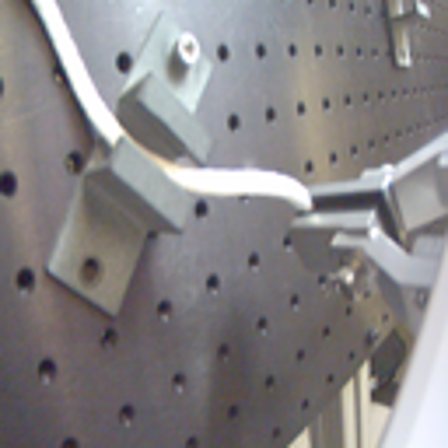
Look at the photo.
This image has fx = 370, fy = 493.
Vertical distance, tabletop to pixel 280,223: 0.00m
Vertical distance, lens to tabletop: 0.13m
